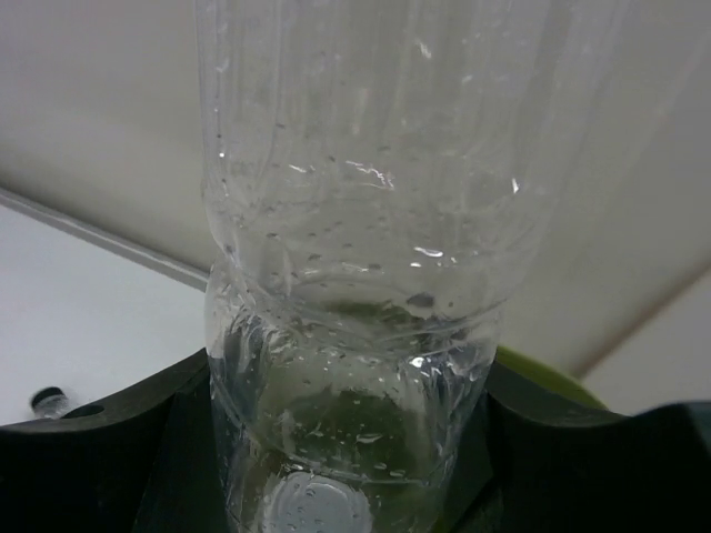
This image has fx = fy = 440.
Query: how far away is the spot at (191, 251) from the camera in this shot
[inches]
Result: 28.8
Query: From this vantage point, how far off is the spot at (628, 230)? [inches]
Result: 18.2
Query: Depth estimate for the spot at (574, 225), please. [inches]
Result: 18.9
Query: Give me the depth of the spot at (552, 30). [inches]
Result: 15.2
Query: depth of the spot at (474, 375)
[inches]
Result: 3.6
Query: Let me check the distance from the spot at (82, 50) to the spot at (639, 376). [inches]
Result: 31.6
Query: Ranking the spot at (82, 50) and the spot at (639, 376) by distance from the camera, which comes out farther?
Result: spot at (82, 50)
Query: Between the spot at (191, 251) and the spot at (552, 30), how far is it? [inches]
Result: 23.5
